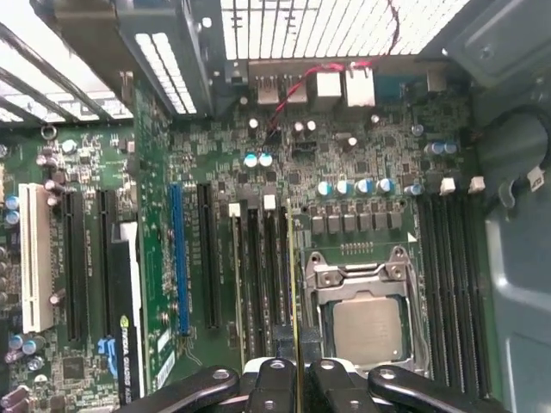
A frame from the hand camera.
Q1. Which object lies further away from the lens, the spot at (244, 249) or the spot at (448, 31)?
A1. the spot at (244, 249)

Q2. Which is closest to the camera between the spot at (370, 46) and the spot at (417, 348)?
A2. the spot at (370, 46)

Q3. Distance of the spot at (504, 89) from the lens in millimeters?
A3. approximately 187 mm

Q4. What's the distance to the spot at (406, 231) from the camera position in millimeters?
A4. approximately 227 mm

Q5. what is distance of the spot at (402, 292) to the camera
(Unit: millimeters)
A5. approximately 217 mm

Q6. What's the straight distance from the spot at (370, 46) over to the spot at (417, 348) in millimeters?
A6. approximately 187 mm

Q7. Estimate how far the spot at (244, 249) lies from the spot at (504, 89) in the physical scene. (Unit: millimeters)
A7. approximately 175 mm

